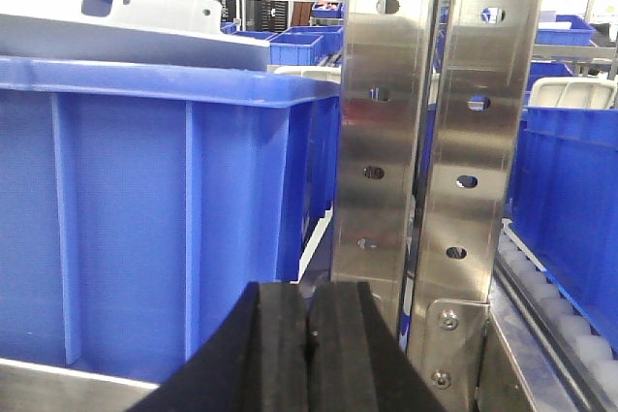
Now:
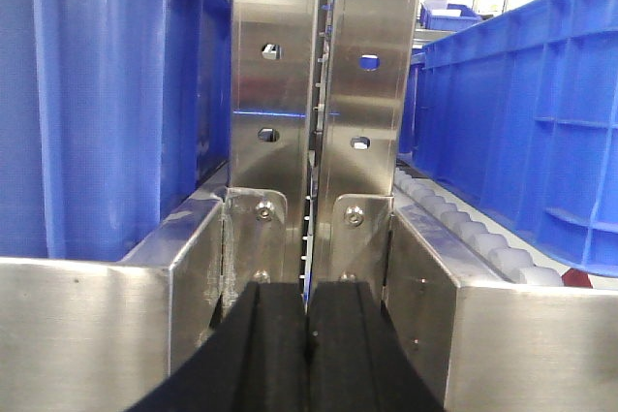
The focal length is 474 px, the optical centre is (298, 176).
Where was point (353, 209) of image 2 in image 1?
[447, 314]
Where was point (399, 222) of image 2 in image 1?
[494, 332]
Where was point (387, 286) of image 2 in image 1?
[481, 388]
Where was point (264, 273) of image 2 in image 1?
hidden
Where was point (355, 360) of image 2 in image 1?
on the gripper
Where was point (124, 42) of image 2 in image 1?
[251, 188]
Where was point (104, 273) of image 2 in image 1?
hidden
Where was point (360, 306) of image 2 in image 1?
on the gripper
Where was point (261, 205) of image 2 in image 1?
hidden
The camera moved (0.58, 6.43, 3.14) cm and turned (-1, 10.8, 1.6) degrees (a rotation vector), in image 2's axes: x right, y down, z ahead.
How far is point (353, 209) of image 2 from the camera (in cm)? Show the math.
In image 1: (447, 314)
Lens distortion: small
Corrected for the turn = (447, 314) rotated by (1, -10.8, -1.6) degrees = (356, 297)
Shift in y = 297 − 209 = 88 px
Pixels from centre = 297 − 176 = 121 px
Depth = (focal length × move down − pixels from centre × move ahead) ÷ shift = (474 × 6.43 − 121 × 3.14) ÷ 88 = (3047.82 − 379.94) ÷ 88 = 2667.88 ÷ 88 = 30.3 cm
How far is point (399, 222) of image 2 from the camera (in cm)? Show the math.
In image 1: (494, 332)
Lens distortion: small
Corrected for the turn = (494, 332) rotated by (1, -10.8, -1.6) degrees = (399, 310)
Shift in y = 310 − 222 = 88 px
Pixels from centre = 310 − 176 = 134 px
Depth = (focal length × move down − pixels from centre × move ahead) ÷ shift = (474 × 6.43 − 134 × 3.14) ÷ 88 = (3047.82 − 420.76) ÷ 88 = 2627.06 ÷ 88 = 29.9 cm
